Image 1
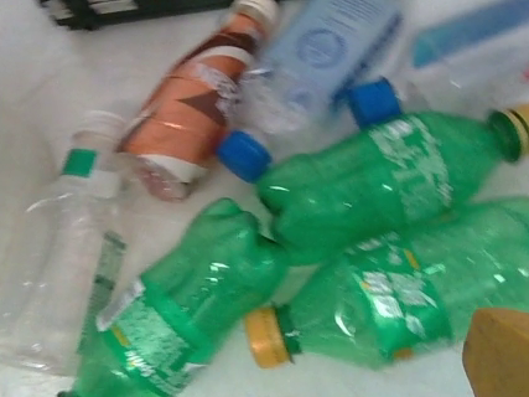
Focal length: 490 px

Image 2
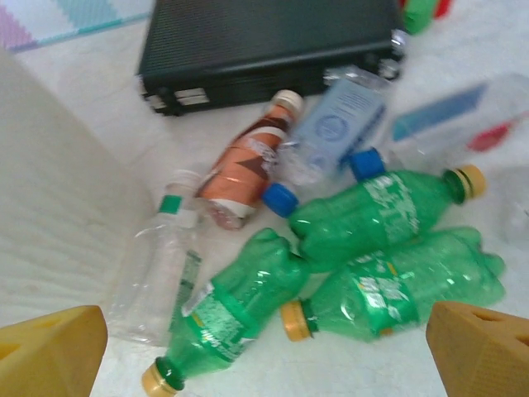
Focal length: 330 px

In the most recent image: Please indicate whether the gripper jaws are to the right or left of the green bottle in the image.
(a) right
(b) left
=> (b) left
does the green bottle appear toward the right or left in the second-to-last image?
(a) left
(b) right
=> (b) right
